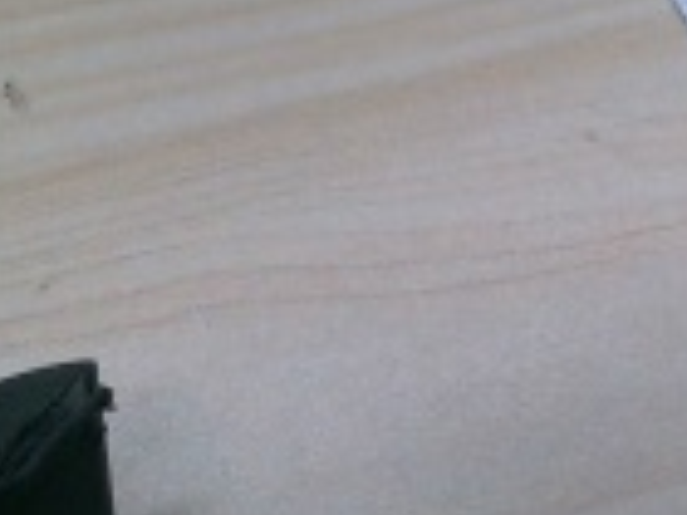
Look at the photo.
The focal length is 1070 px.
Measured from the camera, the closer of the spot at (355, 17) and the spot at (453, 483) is the spot at (453, 483).
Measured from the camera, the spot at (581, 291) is 11.7 centimeters away.
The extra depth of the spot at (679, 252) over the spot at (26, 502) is 4.1 centimeters.
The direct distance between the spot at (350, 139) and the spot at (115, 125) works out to 2.9 centimeters.
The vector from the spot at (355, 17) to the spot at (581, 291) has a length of 5.0 centimeters.
